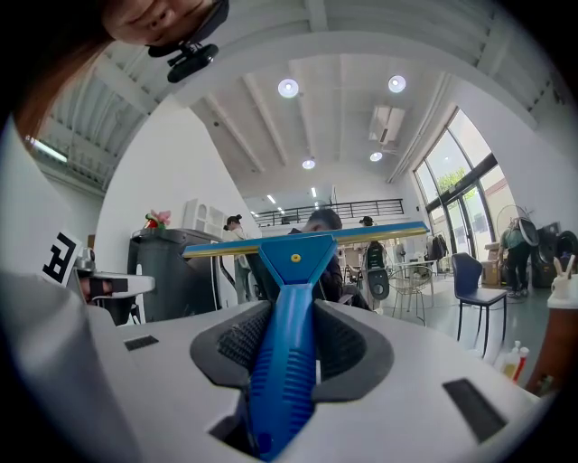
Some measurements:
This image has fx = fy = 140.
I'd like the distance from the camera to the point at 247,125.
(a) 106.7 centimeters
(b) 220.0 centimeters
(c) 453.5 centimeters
(c) 453.5 centimeters
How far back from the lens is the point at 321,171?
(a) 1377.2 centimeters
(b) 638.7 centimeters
(b) 638.7 centimeters
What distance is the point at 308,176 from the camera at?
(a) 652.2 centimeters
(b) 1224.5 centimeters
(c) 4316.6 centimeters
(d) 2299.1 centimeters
(a) 652.2 centimeters
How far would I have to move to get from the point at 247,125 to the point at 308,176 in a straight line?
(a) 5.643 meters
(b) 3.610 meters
(b) 3.610 meters
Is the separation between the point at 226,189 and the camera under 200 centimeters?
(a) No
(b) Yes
(a) No
